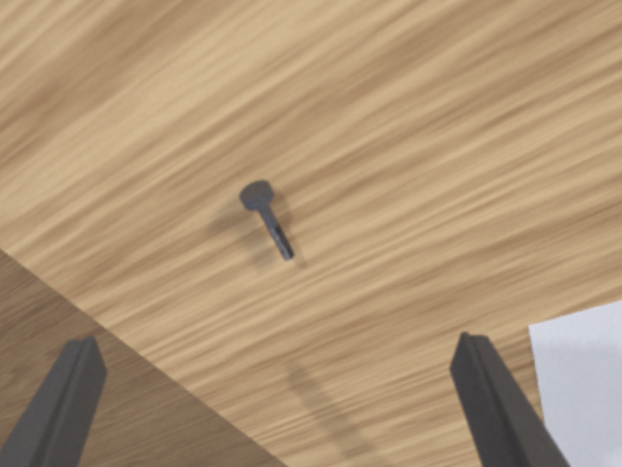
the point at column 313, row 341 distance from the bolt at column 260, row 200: 7.3 centimeters.
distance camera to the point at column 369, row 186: 14.6 centimeters.
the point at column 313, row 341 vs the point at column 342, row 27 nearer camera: The point at column 342, row 27.
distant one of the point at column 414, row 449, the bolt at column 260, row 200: The point at column 414, row 449.
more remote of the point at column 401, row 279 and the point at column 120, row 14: The point at column 401, row 279.
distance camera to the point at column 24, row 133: 12.9 centimeters.
